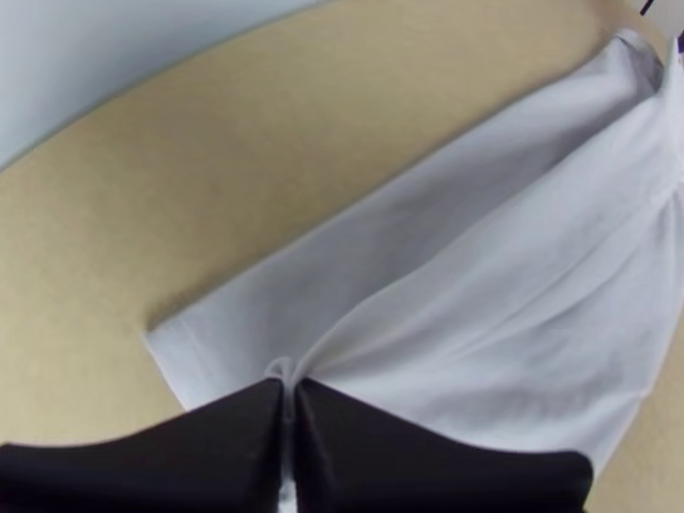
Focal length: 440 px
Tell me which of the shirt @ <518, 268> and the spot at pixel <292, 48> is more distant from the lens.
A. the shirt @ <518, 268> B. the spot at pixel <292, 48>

B

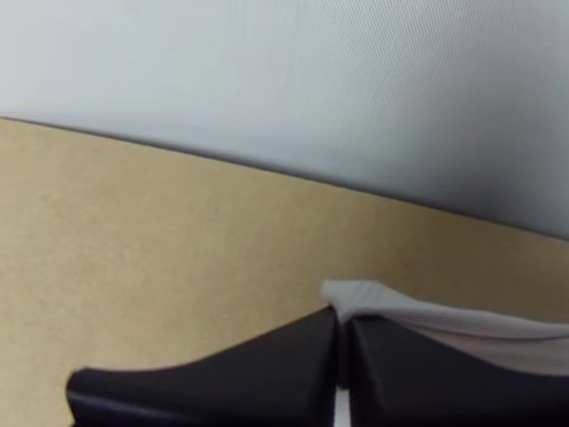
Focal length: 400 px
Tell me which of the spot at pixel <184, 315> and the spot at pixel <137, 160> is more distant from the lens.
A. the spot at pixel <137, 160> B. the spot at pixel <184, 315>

A

